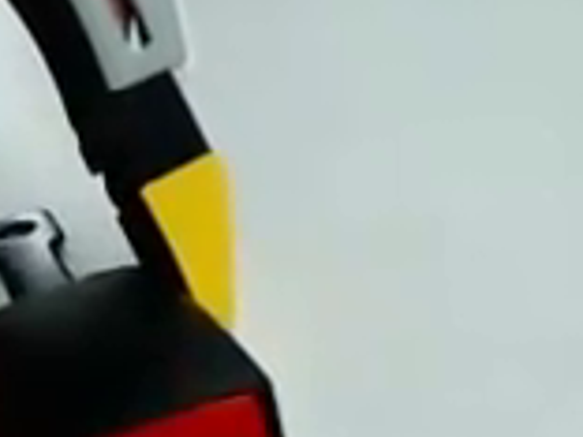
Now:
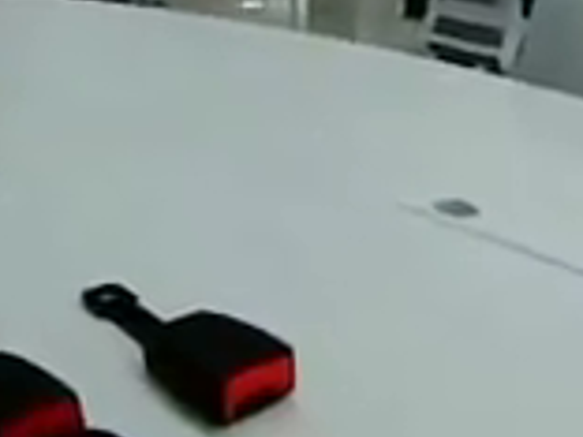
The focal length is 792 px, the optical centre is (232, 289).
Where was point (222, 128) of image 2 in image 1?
out of view
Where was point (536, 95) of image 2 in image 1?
out of view
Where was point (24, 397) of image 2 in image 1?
out of view
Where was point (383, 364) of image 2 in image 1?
out of view
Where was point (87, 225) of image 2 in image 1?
hidden
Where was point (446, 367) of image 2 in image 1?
out of view
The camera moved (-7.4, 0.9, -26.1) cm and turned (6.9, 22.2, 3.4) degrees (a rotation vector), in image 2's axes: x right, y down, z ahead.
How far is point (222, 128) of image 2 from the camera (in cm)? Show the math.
Same point in image 1: out of view, so can't triangulate
Depth by eye ~ 82.0 cm
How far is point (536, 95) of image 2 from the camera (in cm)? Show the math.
Same point in image 1: out of view, so can't triangulate
Depth by eye ~ 108.5 cm
